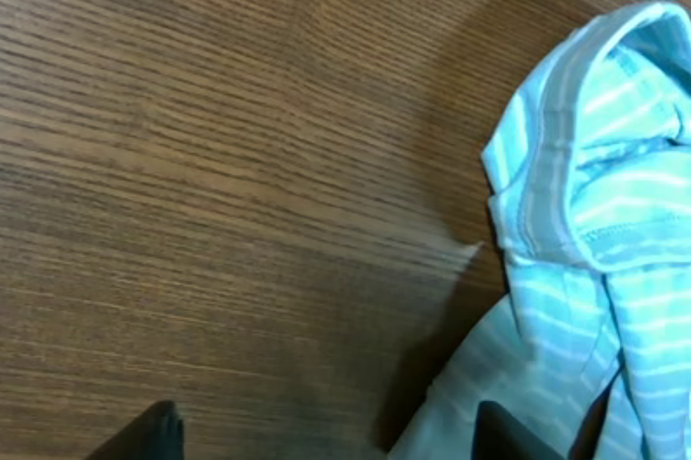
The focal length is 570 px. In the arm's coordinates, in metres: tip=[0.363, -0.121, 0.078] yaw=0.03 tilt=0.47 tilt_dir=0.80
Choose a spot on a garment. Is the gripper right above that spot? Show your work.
Garment: pixel (684, 170)
Going straight down, the gripper lands at: (231, 299)
Offset right in the image ≈ 0.168 m
Offset up in the image ≈ 0.041 m
Image right, in the arm's axes = (cos(yaw), sin(yaw)) = (cos(0.03), sin(0.03)) = (1.000, 0.030)
Image up, in the arm's axes = (-sin(yaw), cos(yaw)) = (-0.030, 1.000)
Move = offset right × image right + offset up × image up = 0.168 × (1.000, 0.030) + 0.041 × (-0.030, 1.000) = (0.167, 0.046) m
New position = tip + move = (0.363, -0.121) + (0.167, 0.046) = (0.530, -0.075) m
Distance to move = √(0.167² + 0.046²) = 0.173 m
Lined up (within 0.02 m)? 0.173 ≥ 0.02, so no
